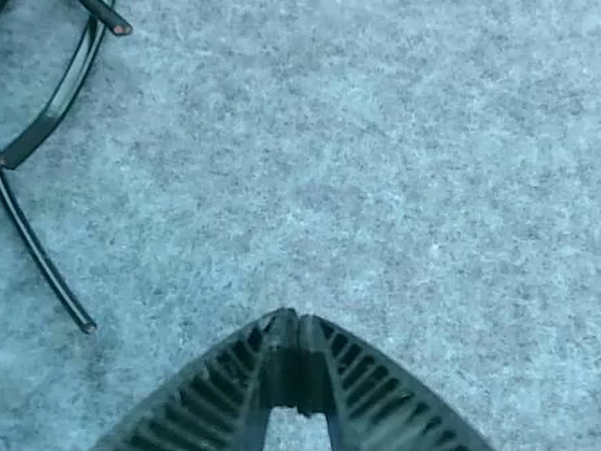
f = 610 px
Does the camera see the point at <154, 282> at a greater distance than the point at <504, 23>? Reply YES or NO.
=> NO.
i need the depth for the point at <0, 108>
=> 17.1 cm.
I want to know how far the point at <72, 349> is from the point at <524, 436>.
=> 11.3 cm.
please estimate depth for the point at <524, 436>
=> 14.9 cm.
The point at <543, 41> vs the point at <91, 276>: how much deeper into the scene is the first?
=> 2.5 cm.
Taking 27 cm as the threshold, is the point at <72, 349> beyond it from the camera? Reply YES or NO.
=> NO.
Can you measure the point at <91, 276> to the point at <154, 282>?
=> 1.6 cm.
